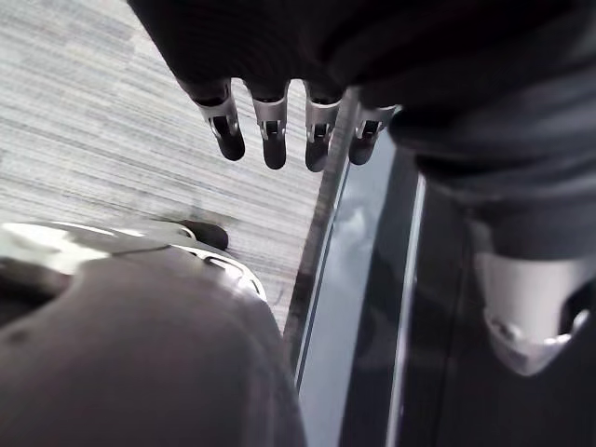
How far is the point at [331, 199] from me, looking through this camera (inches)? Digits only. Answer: 22.9
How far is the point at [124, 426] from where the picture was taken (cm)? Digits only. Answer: 7.3
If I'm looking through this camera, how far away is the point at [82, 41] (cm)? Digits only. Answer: 52.6
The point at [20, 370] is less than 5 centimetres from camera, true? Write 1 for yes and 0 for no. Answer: 0
